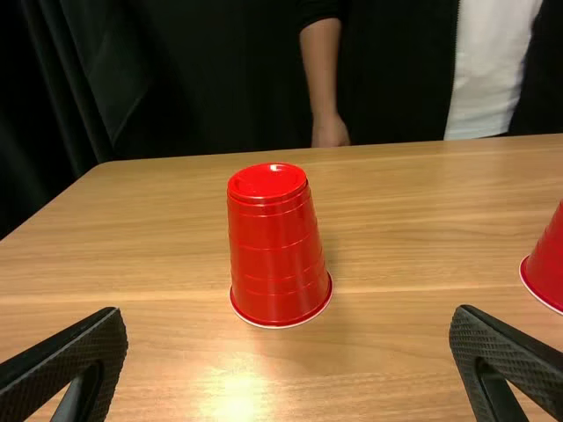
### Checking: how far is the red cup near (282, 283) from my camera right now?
About 268 mm.

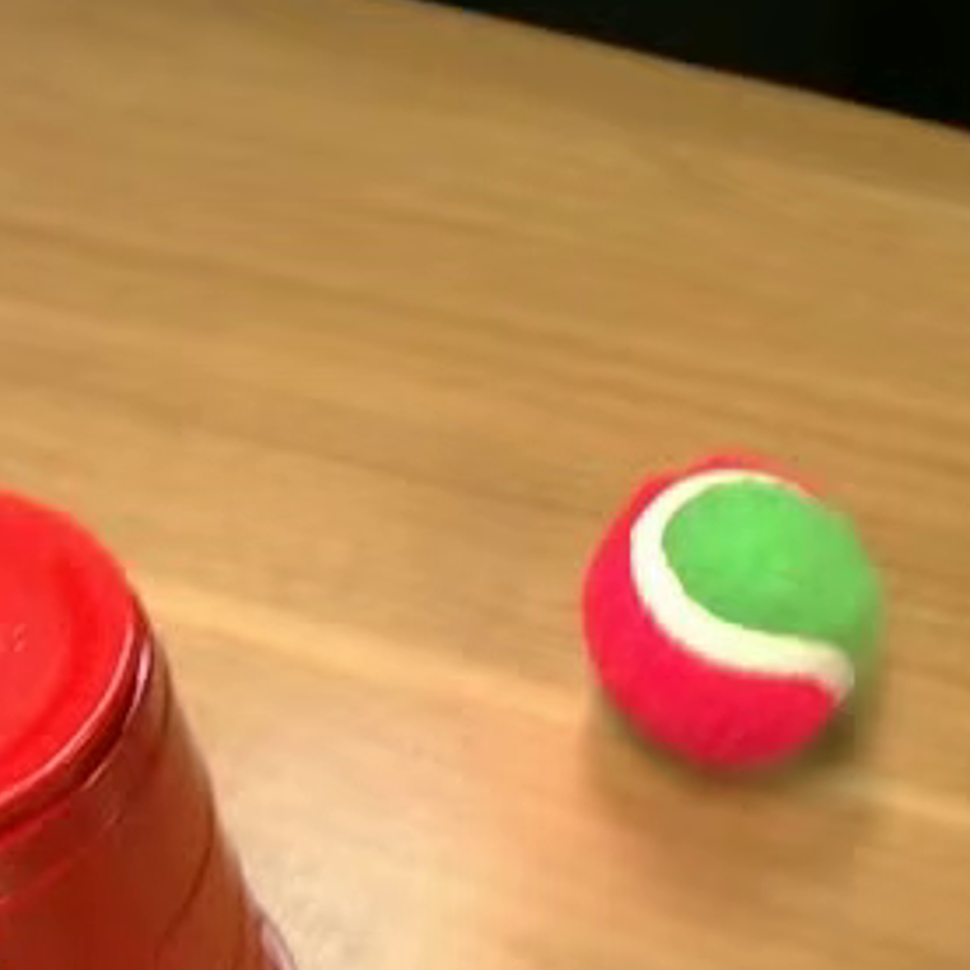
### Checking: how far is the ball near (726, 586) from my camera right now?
About 276 mm.

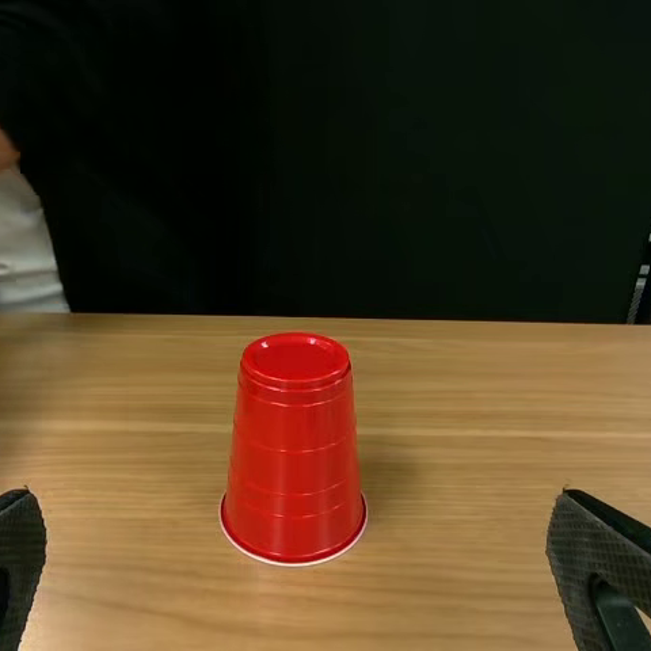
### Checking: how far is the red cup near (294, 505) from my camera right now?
About 295 mm.

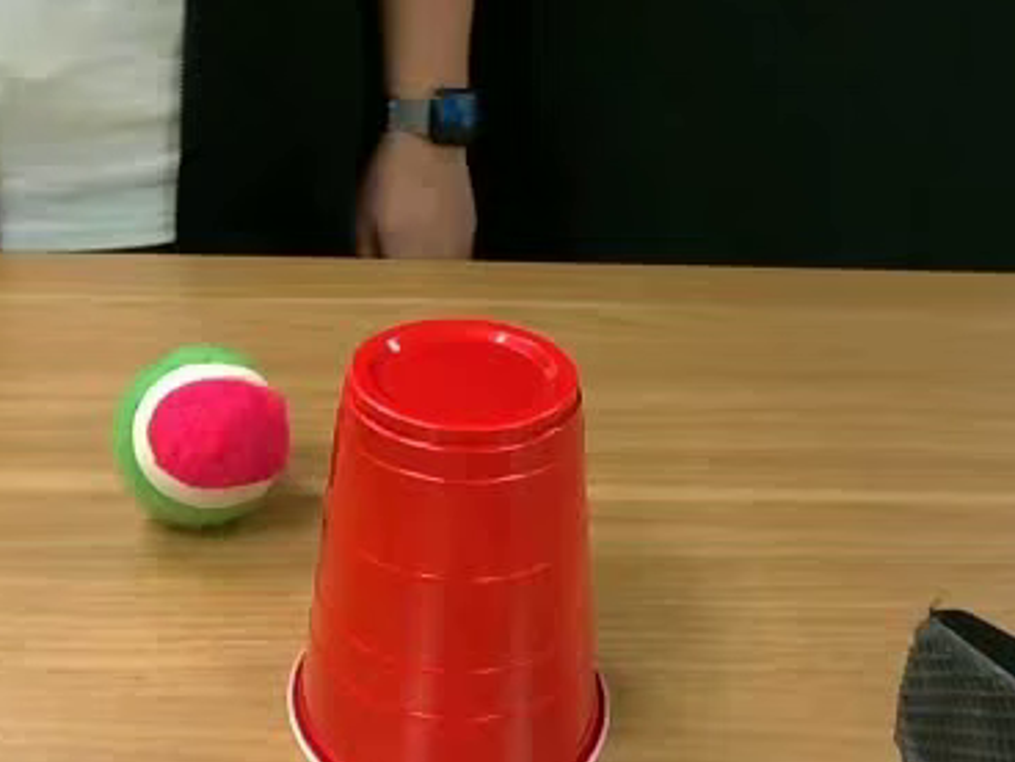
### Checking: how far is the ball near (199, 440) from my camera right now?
About 373 mm.

